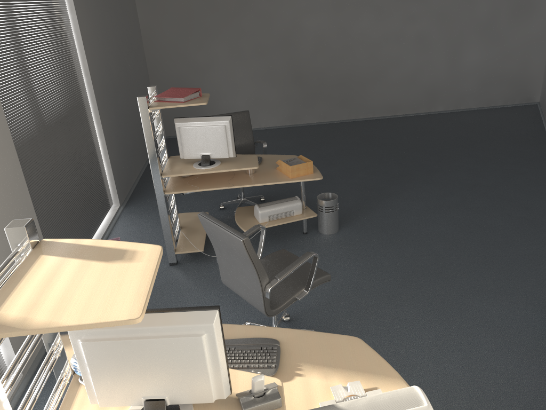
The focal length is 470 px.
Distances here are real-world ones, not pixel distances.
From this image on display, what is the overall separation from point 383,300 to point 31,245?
106 inches

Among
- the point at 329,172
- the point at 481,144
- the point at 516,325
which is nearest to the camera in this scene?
the point at 516,325

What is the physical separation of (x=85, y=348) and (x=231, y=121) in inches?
109

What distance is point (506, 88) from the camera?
8594 mm

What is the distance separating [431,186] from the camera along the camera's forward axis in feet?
18.4

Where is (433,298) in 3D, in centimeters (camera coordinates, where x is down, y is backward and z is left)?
(72, -364, -124)

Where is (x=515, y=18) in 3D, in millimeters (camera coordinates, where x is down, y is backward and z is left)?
(-3196, -8109, -4156)

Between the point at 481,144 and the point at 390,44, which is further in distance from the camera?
the point at 390,44

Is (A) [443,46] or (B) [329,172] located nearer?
(B) [329,172]

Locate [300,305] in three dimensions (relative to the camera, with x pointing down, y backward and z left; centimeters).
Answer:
(79, -369, -22)

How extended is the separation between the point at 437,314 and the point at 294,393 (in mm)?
1892

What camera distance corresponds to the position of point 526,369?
2923 mm

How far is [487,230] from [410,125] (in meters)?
3.90

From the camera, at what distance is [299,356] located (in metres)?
2.14

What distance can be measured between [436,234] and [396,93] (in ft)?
15.1

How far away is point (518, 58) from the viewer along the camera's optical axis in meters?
8.39

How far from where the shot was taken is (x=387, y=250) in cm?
436

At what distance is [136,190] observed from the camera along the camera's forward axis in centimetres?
625

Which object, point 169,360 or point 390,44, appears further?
point 390,44

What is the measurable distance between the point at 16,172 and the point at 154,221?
6.89 feet

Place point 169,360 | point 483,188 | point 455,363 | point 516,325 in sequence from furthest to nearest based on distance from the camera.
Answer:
point 483,188
point 516,325
point 455,363
point 169,360

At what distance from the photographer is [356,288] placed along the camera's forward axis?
385cm

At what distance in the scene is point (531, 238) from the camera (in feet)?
14.3
